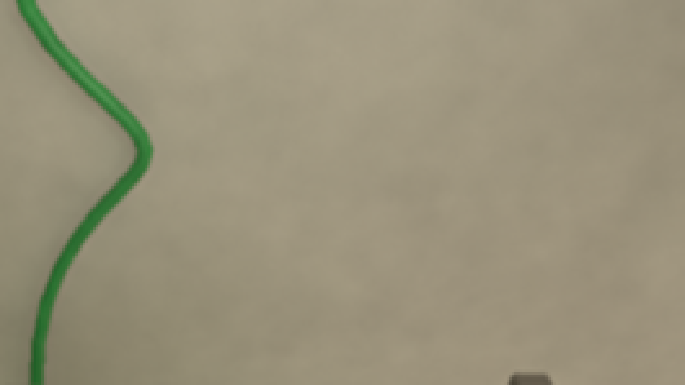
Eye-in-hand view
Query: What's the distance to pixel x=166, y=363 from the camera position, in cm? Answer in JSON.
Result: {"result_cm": 27.7}
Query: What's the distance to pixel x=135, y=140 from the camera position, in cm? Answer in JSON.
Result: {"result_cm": 20.8}
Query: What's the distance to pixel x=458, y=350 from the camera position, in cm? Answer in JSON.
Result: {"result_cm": 29.6}
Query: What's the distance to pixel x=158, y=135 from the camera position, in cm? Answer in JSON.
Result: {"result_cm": 21.5}
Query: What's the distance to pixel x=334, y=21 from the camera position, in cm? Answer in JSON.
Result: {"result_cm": 20.2}
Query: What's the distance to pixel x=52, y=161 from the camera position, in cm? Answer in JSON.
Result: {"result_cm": 21.4}
